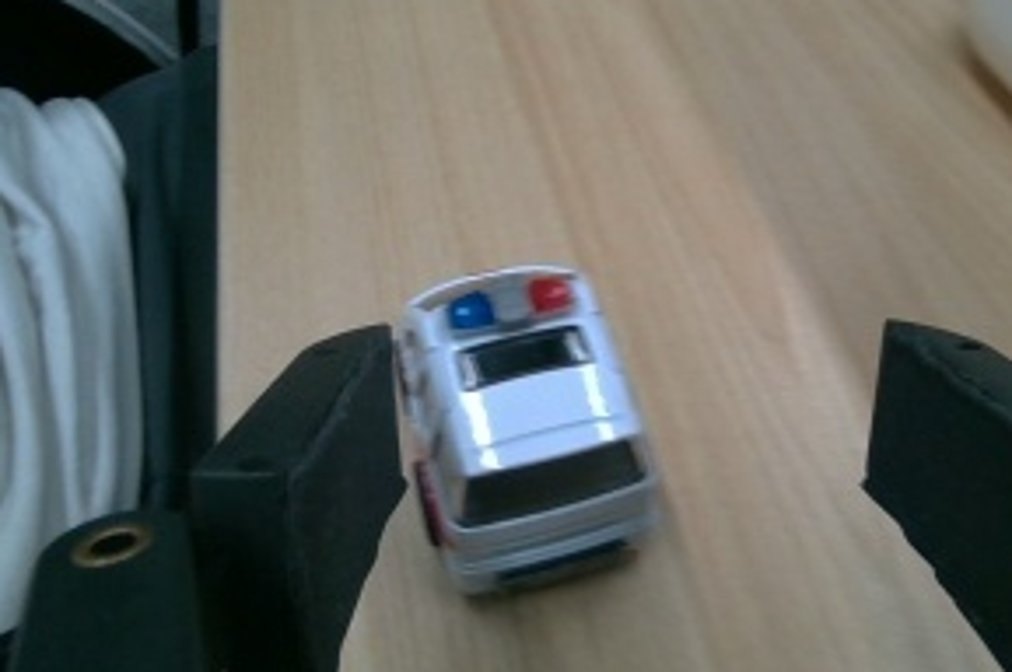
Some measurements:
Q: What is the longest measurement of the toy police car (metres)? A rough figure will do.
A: 0.05 m
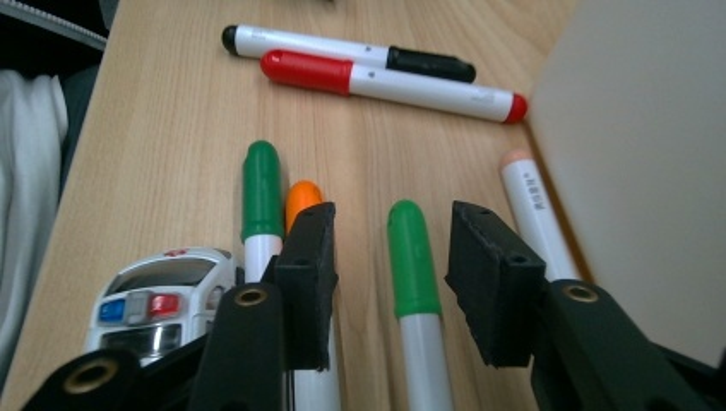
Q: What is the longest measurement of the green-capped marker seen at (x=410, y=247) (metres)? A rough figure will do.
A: 0.04 m
